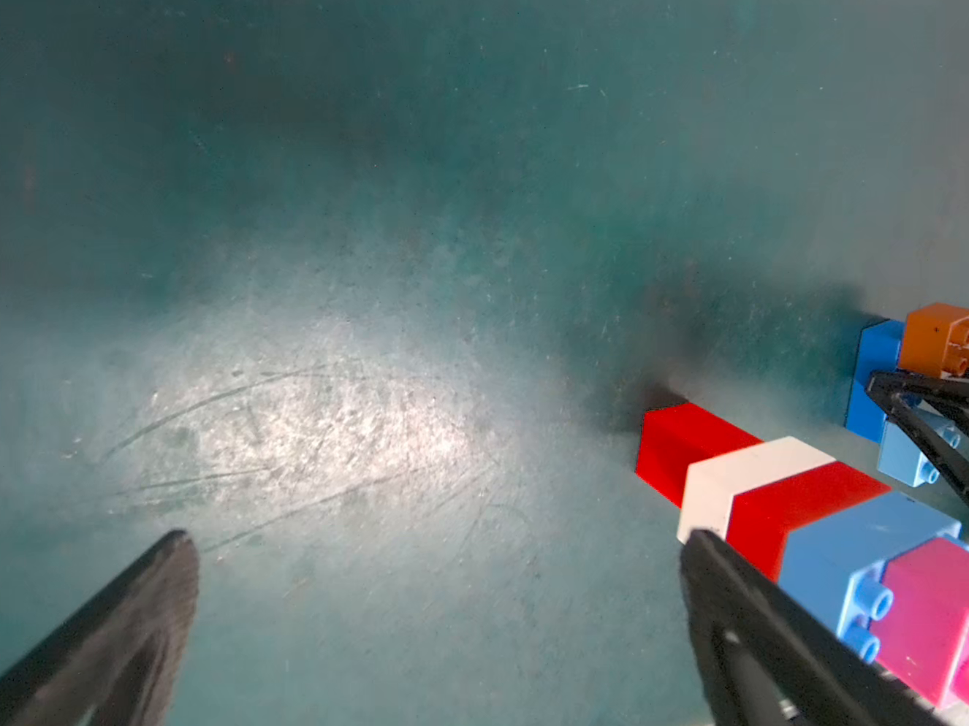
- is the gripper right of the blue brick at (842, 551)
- no
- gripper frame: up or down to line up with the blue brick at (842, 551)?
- down
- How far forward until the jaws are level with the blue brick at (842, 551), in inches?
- approx. 1.6 inches
